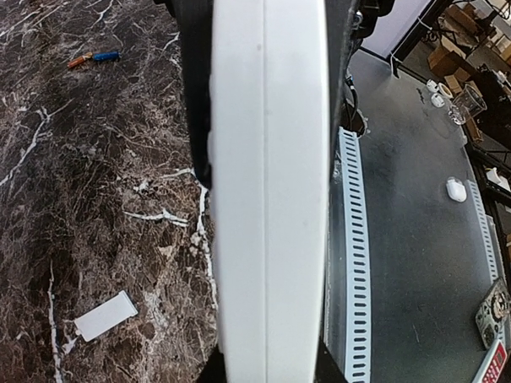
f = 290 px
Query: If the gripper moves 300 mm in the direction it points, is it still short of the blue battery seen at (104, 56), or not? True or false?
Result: true
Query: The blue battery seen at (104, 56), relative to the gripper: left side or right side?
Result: For the blue battery seen at (104, 56), it's left.
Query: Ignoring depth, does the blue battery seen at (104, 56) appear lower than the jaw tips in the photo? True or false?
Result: False.
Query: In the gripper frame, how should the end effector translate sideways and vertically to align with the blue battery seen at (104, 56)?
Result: Move the gripper 249 mm left and 113 mm up.
